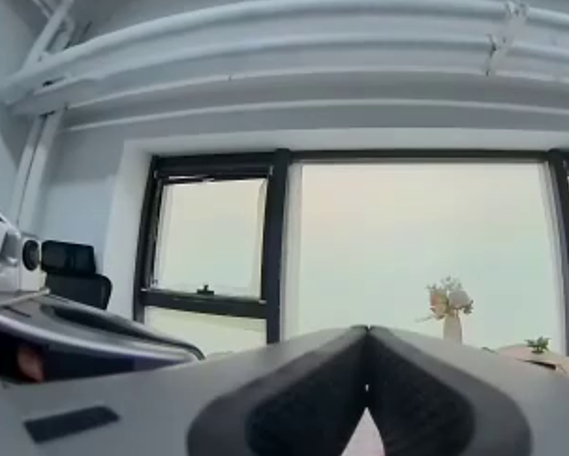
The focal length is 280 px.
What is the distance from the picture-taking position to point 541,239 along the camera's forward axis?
1.234 metres

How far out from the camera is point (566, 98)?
3.164 feet

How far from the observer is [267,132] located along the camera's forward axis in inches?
57.08

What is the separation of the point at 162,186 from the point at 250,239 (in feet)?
2.475

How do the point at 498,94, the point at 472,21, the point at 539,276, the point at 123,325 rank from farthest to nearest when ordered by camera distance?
the point at 539,276 → the point at 498,94 → the point at 472,21 → the point at 123,325

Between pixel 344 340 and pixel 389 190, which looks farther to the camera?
pixel 389 190

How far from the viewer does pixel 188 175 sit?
6.182ft

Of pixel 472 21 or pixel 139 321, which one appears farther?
pixel 139 321

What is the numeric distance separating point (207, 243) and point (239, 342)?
24.15 inches

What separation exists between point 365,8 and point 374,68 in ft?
1.126

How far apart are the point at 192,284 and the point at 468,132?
181.8 centimetres

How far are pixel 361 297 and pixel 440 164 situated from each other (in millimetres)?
916

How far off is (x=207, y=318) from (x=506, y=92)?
2.120m

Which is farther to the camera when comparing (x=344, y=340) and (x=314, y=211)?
(x=314, y=211)

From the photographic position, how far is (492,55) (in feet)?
2.748

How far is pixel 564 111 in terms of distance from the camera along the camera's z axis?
38.10 inches

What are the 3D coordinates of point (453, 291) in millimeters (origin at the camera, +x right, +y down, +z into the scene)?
(605, 256, 919)

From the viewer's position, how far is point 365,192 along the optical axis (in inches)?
62.43

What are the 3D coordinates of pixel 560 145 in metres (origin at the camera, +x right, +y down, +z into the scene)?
(1.597, -0.460, 1.107)

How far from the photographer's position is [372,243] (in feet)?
5.031

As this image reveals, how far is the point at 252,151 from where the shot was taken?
1.748m

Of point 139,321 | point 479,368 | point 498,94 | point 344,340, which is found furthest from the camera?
point 139,321

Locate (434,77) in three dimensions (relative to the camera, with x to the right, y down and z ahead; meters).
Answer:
(0.719, -0.754, 1.151)
